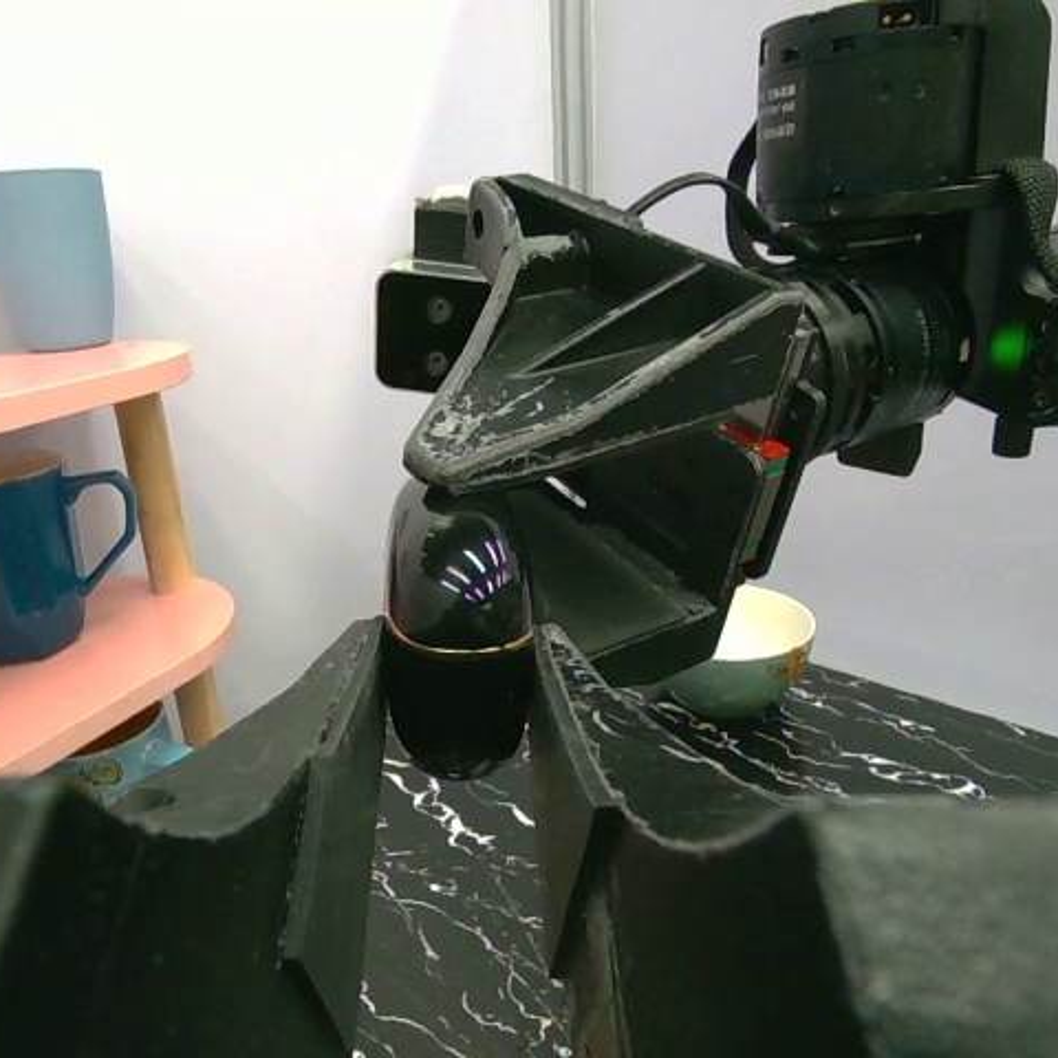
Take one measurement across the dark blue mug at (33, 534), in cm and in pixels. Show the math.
Real size ≈ 11.3 cm
Edges: (7, 459), (71, 642)
Size in the image = √((71 − 7)² + (642 − 459)²) = 194 px
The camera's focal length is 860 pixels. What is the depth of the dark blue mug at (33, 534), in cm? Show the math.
Depth = focal length × real size / size in the image = 860 × 11.3 / 194 = 50.1 cm
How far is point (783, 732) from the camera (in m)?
0.72
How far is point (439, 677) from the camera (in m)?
0.12
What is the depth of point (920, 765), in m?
0.67
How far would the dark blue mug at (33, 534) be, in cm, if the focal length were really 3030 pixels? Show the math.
Depth = focal length × real size / size in the image = 3030 × 11.3 / 194 = 176.5 cm
